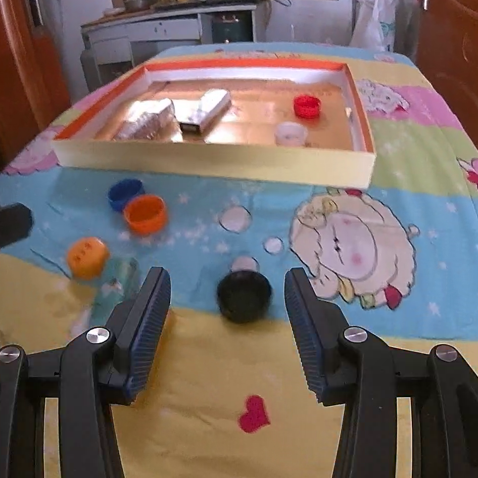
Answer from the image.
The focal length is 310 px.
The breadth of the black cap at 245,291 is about 29mm.
